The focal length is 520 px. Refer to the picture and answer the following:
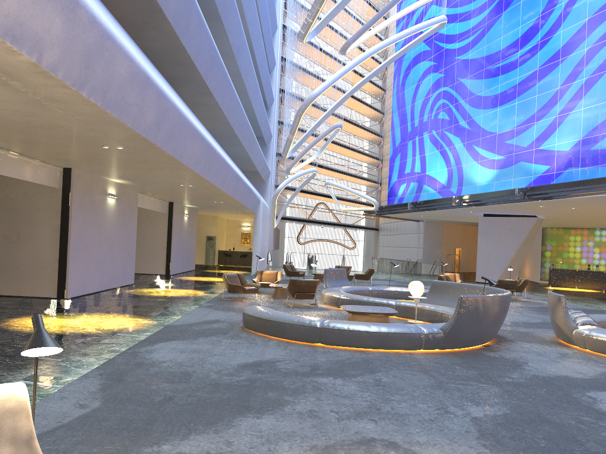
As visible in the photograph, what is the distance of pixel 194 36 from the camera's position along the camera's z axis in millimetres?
11882

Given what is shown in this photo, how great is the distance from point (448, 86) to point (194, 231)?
17.7m

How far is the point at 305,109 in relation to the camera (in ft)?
71.2

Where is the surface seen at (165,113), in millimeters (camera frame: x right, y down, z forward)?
(-2481, -2387, 9497)

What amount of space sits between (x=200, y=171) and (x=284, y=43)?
32.0 meters

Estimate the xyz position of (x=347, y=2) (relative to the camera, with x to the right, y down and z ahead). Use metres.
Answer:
(1.51, -8.29, 17.93)

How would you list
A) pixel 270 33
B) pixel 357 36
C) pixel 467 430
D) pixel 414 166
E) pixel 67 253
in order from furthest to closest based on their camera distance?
1. pixel 414 166
2. pixel 270 33
3. pixel 357 36
4. pixel 67 253
5. pixel 467 430

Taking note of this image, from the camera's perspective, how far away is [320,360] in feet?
25.5

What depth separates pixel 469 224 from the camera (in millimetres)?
45865

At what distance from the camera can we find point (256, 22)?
23719 mm

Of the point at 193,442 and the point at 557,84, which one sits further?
the point at 557,84

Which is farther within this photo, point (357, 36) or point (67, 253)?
point (357, 36)

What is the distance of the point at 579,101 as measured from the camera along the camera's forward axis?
884 inches

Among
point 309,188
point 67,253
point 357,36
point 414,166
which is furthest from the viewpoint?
point 309,188

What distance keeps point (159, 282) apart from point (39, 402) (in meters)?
15.4

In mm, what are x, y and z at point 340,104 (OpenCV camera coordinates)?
(1873, -7012, 26136)

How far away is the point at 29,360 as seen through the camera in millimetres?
7002

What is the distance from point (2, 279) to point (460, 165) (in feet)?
81.0

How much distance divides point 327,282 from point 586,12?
16.8m

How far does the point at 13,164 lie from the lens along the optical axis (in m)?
11.5

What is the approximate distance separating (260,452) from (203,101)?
54.2 ft

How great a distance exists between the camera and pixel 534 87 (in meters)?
25.1

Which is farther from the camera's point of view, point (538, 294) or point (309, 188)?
point (309, 188)
